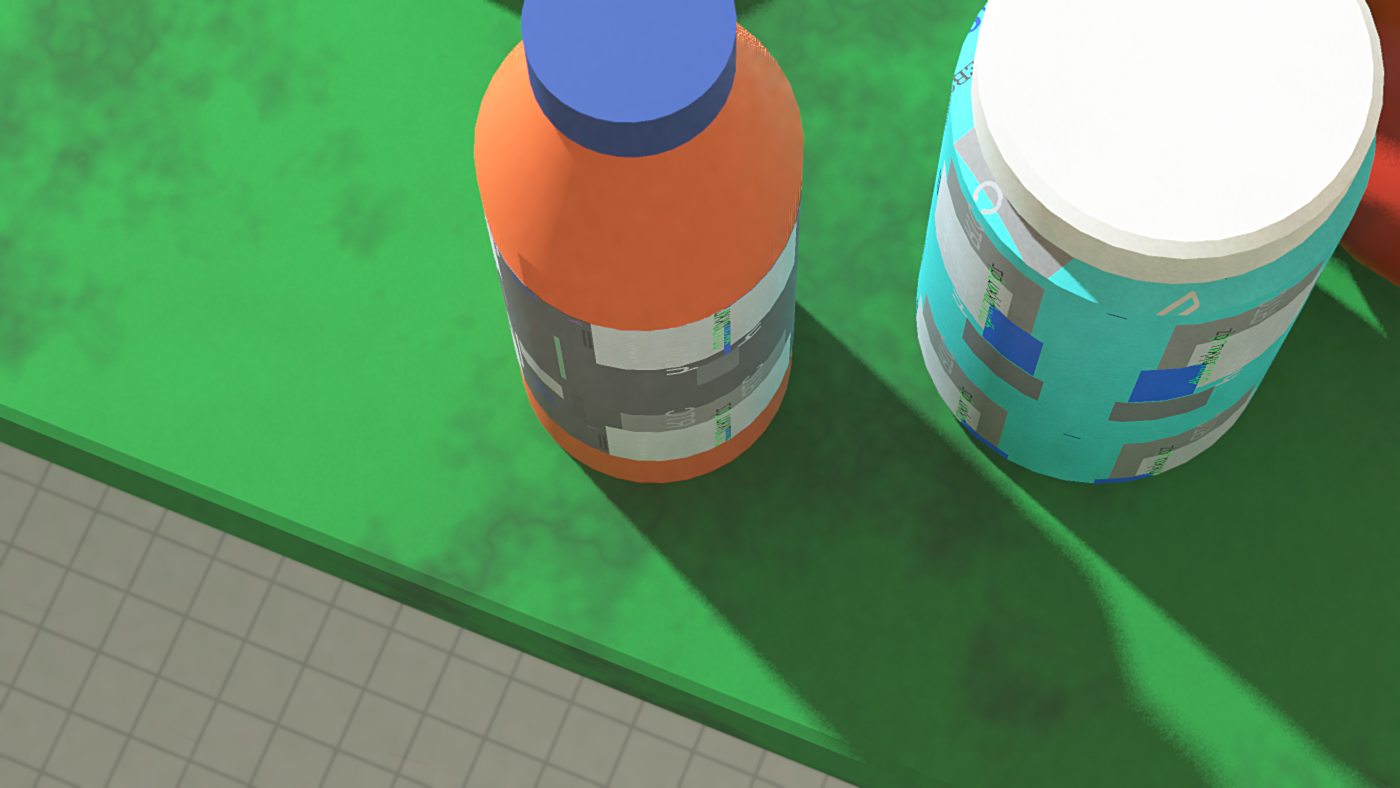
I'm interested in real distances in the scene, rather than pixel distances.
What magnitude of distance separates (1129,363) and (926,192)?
0.326 feet

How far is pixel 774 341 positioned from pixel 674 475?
0.048 metres

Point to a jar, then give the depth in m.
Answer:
[1137,217], 0.433 m

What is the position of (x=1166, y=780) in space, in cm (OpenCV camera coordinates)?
(8.3, 6.9, 53.0)

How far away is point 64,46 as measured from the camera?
0.575 meters

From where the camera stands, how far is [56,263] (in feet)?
1.841

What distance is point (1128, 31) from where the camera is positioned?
1.451 feet

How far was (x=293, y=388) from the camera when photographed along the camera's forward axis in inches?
21.78

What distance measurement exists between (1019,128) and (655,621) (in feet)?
0.462

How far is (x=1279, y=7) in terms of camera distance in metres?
0.443

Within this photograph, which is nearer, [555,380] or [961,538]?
[555,380]

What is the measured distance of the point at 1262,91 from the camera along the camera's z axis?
17.28 inches

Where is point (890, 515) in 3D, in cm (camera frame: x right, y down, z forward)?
(3.5, 2.2, 54.5)

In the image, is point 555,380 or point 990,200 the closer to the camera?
point 990,200

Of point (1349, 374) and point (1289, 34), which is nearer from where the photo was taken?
point (1289, 34)

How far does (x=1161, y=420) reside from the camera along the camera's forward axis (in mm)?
504

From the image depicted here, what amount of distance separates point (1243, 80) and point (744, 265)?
0.260 ft

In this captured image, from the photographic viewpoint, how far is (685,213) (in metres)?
0.437
